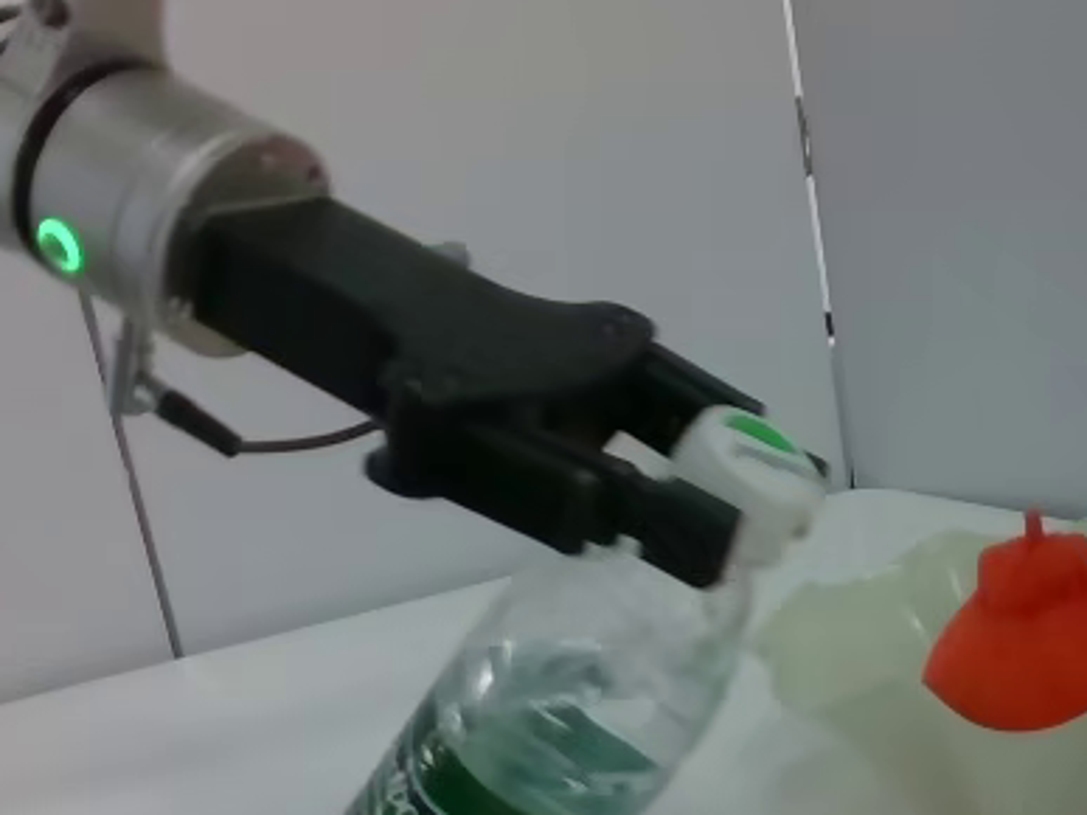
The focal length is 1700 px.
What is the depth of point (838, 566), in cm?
85.8
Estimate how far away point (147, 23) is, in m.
0.389
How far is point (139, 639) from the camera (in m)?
0.864
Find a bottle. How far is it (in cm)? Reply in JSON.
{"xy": [585, 689], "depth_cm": 40.2}
